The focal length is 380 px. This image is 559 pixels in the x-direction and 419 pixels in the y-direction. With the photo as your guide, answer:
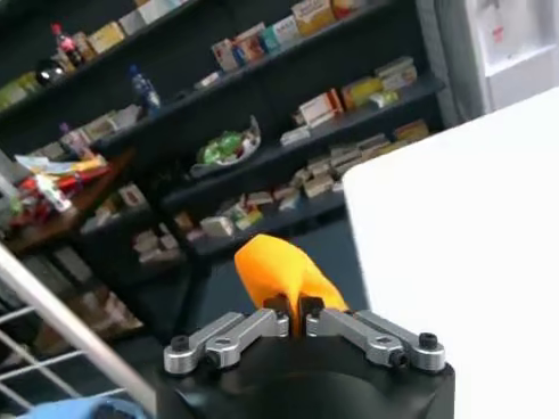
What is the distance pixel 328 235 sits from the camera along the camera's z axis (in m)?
1.823

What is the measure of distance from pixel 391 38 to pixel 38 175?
1482mm

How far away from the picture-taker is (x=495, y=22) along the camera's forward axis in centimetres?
130.7

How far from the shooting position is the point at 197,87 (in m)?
1.644

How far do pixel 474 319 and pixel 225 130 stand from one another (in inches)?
65.97

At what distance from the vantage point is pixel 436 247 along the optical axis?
0.396 m

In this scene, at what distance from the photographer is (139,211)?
185.2cm

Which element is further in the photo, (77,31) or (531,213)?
(77,31)

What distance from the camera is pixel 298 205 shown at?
6.295 feet

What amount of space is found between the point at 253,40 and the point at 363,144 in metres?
0.702

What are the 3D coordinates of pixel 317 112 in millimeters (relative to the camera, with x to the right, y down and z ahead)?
(168, -436, 1701)

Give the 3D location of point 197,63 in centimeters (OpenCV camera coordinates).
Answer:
(-37.6, -66.8, 171.7)

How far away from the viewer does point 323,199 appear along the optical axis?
1854mm

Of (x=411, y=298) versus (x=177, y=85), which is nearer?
(x=411, y=298)

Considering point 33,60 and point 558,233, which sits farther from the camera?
point 33,60

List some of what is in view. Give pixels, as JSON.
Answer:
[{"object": "T-shirt", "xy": [277, 272]}]

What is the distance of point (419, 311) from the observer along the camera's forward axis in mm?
344

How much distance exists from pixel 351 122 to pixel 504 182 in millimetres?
1210
